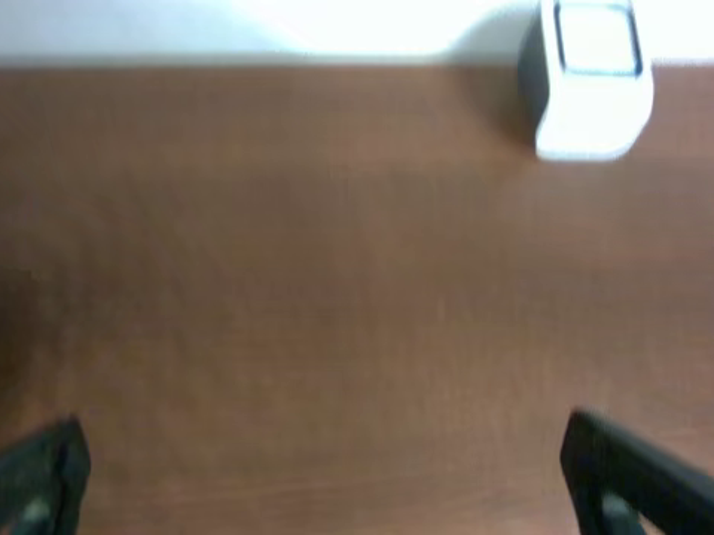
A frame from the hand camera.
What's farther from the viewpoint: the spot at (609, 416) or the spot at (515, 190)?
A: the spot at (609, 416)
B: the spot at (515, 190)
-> B: the spot at (515, 190)
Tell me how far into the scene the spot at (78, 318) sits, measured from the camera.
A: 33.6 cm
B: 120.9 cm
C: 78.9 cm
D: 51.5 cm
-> A: 33.6 cm
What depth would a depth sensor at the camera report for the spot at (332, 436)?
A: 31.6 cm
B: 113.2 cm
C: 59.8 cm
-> A: 31.6 cm
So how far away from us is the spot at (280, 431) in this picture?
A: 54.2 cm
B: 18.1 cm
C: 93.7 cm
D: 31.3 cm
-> D: 31.3 cm
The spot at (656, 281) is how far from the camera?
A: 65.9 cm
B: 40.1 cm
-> B: 40.1 cm
